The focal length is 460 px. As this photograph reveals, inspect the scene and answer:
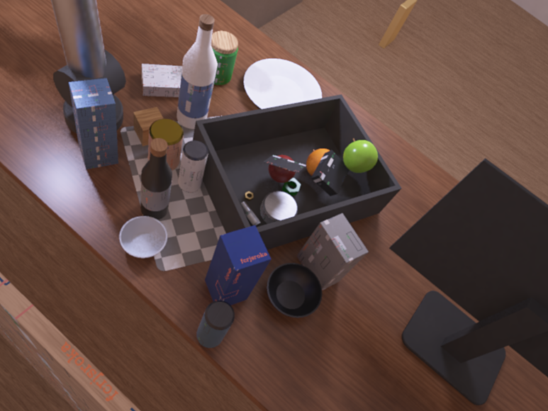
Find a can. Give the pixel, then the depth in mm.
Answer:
[171, 136], 995 mm

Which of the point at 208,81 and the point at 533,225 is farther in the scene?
the point at 208,81

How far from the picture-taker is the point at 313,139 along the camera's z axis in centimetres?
124.4

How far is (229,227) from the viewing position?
100.3 centimetres

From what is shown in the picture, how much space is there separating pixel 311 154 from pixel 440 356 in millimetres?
547

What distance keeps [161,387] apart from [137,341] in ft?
0.594

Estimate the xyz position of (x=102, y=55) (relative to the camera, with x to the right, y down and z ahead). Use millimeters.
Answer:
(-353, -308, 941)

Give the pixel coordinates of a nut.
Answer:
[293,184]

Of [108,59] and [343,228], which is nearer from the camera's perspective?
[343,228]

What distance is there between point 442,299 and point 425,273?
179mm

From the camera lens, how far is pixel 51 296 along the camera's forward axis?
162.9cm

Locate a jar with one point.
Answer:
(224, 55)

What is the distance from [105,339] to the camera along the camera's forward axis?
1.601 meters

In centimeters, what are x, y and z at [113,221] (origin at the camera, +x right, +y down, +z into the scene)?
(-34.3, 3.4, 98.0)

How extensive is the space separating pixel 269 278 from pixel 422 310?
1.221 feet

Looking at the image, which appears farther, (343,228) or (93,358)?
(93,358)

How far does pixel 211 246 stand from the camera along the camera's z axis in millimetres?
1007

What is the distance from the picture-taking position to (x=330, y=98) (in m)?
1.170

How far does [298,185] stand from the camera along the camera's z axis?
1125 millimetres

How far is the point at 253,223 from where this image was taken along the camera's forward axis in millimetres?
1046
